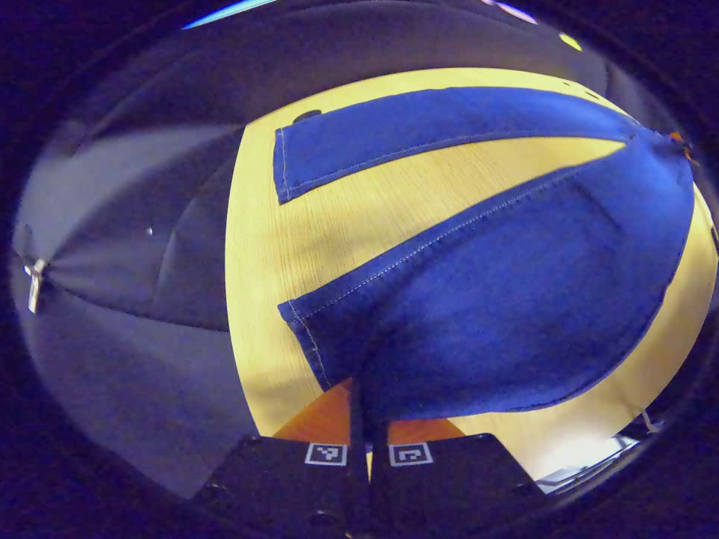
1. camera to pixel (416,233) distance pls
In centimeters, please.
That's 18.1 centimeters.
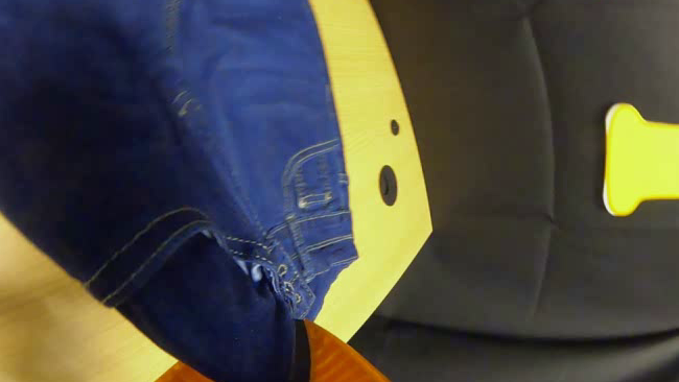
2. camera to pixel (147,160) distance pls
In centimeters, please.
That's 14.9 centimeters.
